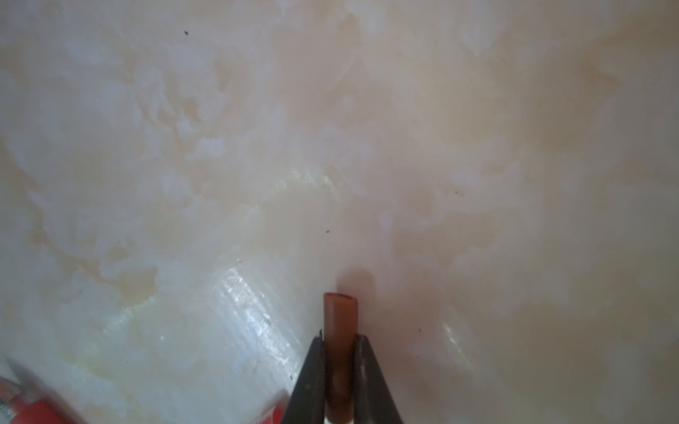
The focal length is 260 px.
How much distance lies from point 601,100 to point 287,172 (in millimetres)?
112

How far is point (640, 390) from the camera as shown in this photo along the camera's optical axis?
91 mm

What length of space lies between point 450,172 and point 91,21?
158mm

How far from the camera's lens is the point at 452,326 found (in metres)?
0.096

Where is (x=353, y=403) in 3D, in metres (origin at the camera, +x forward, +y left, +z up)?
(0.090, -0.005, -0.061)

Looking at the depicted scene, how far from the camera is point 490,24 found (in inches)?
3.48

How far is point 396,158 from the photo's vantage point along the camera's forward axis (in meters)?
0.095

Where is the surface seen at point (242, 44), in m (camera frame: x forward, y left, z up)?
(0.099, 0.038, 0.062)

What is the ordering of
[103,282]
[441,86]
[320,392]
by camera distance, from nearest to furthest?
[320,392] < [441,86] < [103,282]

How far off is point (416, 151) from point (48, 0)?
0.547 feet

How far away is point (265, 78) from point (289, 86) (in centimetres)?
1.0

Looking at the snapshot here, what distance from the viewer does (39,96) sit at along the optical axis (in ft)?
0.361

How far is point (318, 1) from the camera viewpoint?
0.094 metres

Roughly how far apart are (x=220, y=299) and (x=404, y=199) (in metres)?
0.083

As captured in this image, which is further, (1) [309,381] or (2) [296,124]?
(2) [296,124]

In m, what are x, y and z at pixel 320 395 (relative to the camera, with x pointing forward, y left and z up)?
(0.070, 0.005, -0.045)

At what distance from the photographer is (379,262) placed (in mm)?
98

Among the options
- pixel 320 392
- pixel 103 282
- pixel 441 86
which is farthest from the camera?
pixel 103 282

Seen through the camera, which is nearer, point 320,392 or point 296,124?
point 320,392

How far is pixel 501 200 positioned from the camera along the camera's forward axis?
92 mm

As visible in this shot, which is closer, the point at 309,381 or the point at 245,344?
the point at 309,381

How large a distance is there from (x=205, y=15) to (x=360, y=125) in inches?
2.95

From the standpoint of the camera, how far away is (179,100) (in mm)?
103
